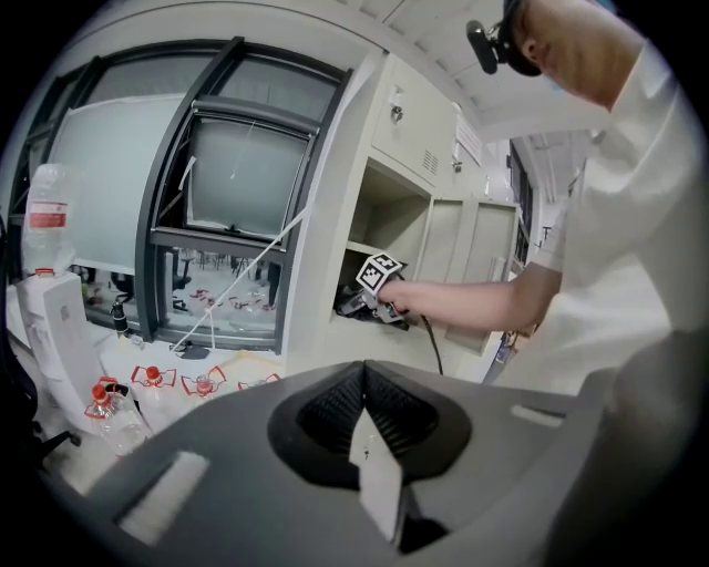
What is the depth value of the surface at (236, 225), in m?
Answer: 0.960 m
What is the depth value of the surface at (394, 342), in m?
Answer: 0.518 m
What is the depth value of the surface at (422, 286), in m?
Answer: 0.353 m
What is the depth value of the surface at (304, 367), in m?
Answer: 0.455 m
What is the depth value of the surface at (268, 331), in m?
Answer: 1.091 m
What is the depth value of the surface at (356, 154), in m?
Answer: 0.336 m
